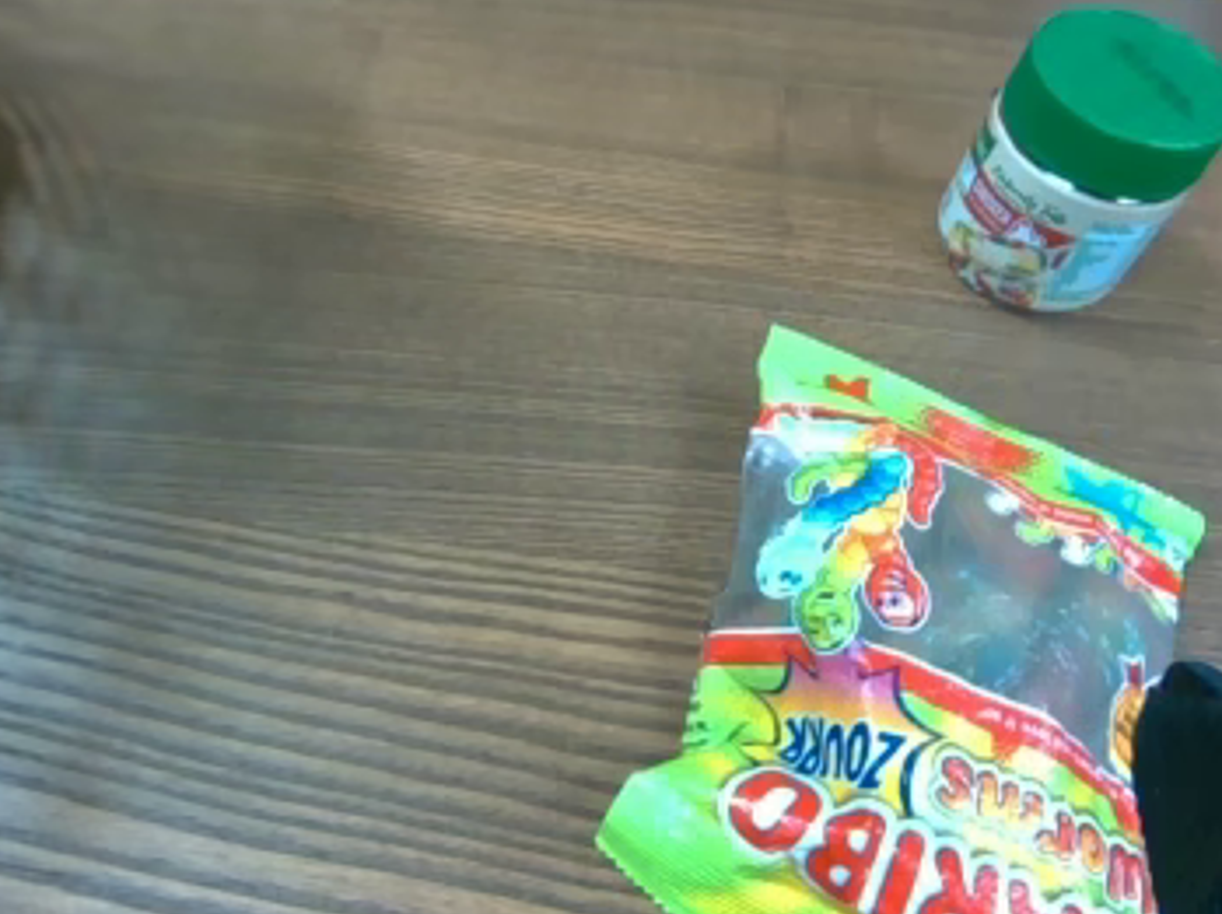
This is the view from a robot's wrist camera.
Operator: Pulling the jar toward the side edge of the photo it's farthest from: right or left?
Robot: left
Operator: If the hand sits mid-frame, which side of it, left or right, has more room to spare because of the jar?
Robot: left
